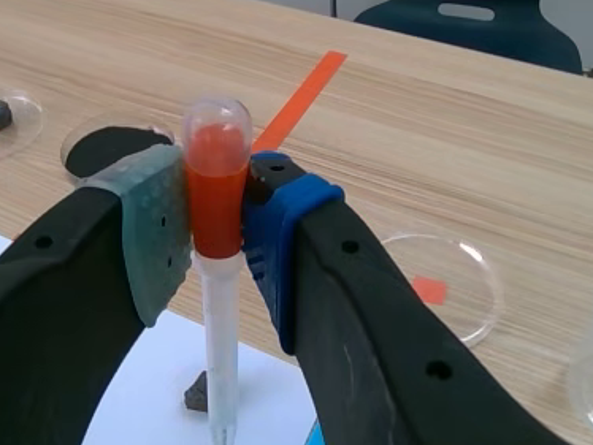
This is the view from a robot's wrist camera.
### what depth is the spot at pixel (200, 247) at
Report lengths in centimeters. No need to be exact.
It's roughly 12 centimeters from the lens.

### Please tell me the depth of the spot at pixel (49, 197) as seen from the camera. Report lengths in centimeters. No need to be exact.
Roughly 46 centimeters from the viewpoint.

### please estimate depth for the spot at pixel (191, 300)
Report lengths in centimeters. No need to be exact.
It's roughly 40 centimeters from the lens.

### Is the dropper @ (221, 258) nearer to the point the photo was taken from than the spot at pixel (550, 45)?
Yes

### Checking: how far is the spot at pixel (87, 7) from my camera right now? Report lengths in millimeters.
Looks like 656 millimeters.

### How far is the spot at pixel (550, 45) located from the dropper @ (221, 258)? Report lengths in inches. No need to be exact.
~46 inches

